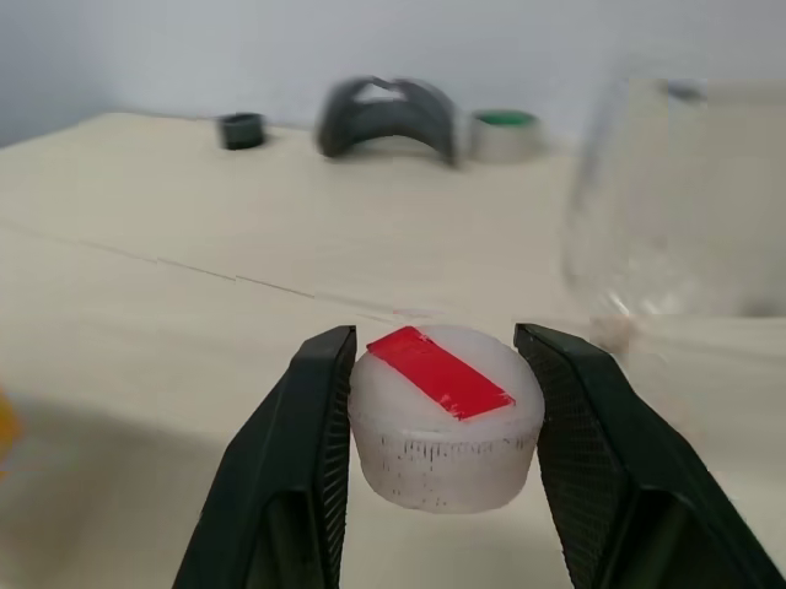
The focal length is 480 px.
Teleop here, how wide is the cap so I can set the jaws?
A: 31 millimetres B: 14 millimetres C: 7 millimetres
A
